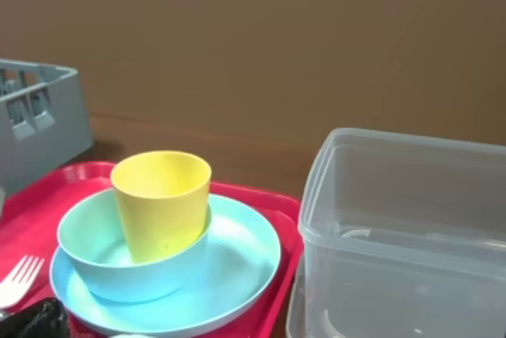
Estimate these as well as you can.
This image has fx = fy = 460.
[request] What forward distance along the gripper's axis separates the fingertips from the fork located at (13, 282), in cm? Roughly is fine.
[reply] For the fingertips to be even with the fork located at (13, 282), the arm must advance 21 cm.
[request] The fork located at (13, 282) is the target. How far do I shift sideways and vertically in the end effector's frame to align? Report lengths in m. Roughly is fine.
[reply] The sideways and vertical offset from the gripper's axis to the fork located at (13, 282) is 0.22 m left and 0.17 m down.
